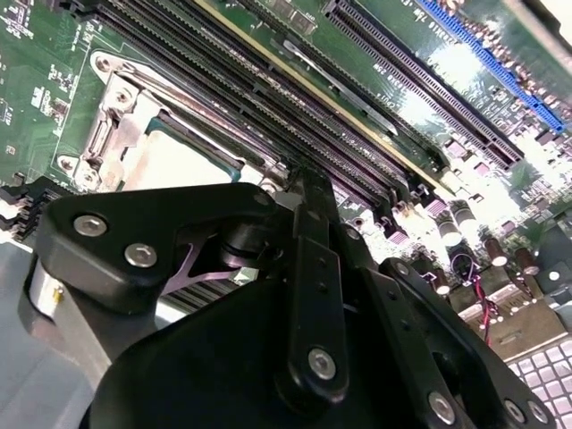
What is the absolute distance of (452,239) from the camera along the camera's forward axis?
15.8 centimetres

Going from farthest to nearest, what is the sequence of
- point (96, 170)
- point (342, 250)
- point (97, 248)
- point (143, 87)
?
point (96, 170) → point (143, 87) → point (342, 250) → point (97, 248)

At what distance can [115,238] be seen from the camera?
74 mm

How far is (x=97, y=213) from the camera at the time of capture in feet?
0.255

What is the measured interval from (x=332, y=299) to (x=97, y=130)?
12.5 cm

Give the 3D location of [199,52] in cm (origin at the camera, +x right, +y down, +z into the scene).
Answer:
(-3.1, -5.8, 12.8)

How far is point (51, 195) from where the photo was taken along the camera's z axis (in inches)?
6.86

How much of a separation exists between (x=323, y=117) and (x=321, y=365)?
98mm

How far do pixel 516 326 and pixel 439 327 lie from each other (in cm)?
9.1

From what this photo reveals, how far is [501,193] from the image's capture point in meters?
0.151

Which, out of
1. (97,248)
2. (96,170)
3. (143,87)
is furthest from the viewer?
(96,170)

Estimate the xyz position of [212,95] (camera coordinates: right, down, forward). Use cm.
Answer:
(-2.8, -4.5, 13.7)

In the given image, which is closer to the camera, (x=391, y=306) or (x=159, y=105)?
(x=391, y=306)

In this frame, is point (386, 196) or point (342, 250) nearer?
point (342, 250)

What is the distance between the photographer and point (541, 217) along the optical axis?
156mm

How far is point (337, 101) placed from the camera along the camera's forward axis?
13.4cm

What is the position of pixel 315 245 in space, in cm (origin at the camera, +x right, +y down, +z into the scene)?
(0.8, 0.9, 10.0)

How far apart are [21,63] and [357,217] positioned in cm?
15.6

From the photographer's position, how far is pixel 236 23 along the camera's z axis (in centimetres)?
12.1

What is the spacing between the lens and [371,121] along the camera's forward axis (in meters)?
0.136

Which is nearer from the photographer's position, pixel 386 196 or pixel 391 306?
pixel 391 306

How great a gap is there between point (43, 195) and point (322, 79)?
5.70 inches

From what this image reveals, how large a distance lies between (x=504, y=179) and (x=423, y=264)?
2.08 inches
